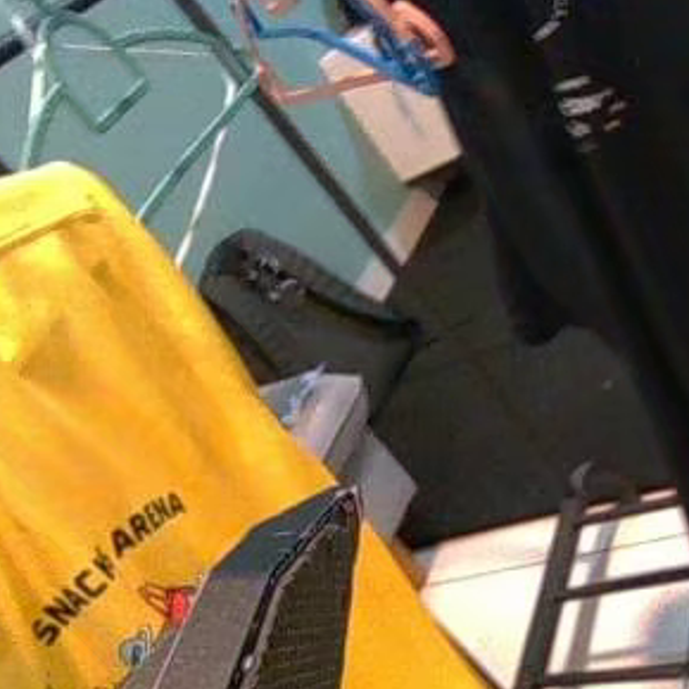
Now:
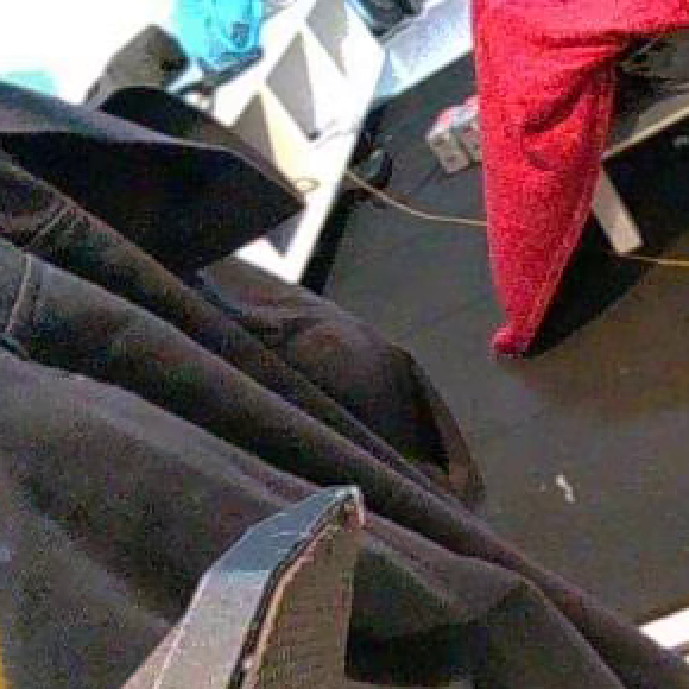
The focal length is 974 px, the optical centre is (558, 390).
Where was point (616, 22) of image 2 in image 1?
out of view
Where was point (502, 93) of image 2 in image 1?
out of view
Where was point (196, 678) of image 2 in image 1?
on the gripper
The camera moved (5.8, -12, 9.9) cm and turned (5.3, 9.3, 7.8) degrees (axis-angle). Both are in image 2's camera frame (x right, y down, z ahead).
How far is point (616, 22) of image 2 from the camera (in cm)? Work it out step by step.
Same point in image 1: out of view, so can't triangulate
Depth ~ 130.5 cm
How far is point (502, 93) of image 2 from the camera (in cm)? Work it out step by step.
Same point in image 1: out of view, so can't triangulate
Depth ~ 140.8 cm
